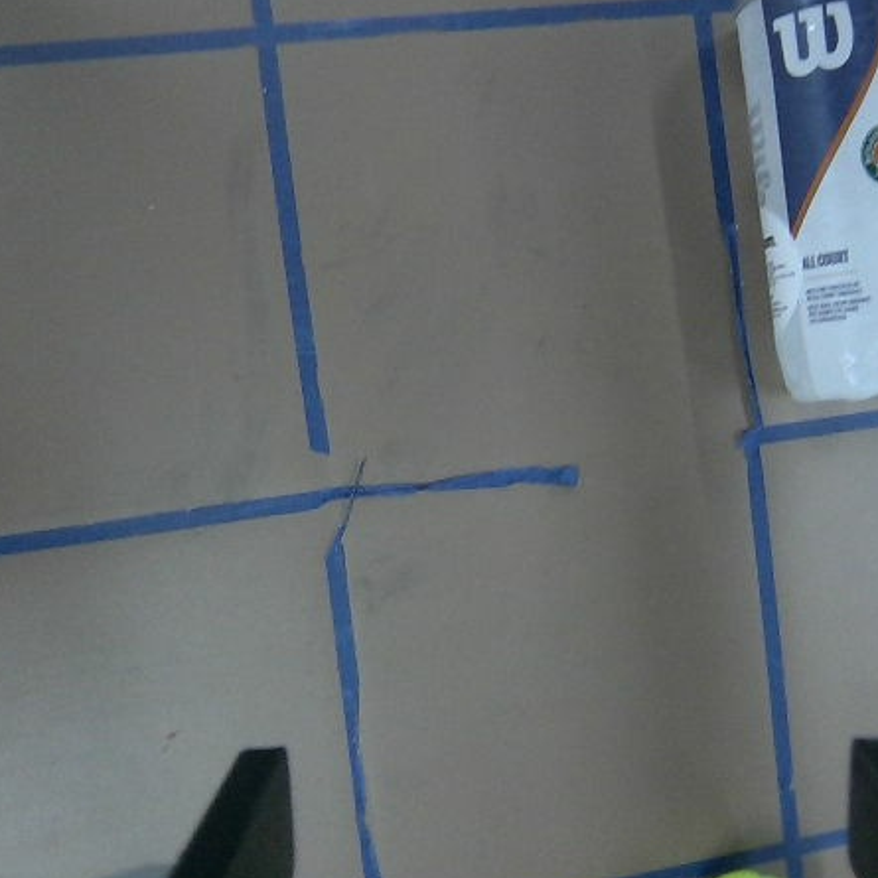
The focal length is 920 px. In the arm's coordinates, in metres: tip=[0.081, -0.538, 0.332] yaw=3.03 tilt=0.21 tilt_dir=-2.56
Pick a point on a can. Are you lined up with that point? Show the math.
Can: at (813, 24)
Spot straight below the gripper: (427, 561)
Offset right in the image ≈ 0.186 m
Offset up in the image ≈ 0.258 m
Image right, in the arm's axes = (cos(yaw), sin(yaw)) = (cos(3.03), sin(3.03)) = (-0.994, 0.111)
Image up, in the arm's axes = (-sin(yaw), cos(yaw)) = (-0.111, -0.994)
Move = offset right × image right + offset up × image up = 0.186 × (-0.994, 0.111) + 0.258 × (-0.111, -0.994) = (-0.214, -0.236) m
Target = tip + move = (0.081, -0.538) + (-0.214, -0.236) = (-0.133, -0.774) m
Distance to move = √((-0.214)² + (-0.236)²) = 0.319 m
Lined up (within 0.02 m)? 0.319 ≥ 0.02, so no
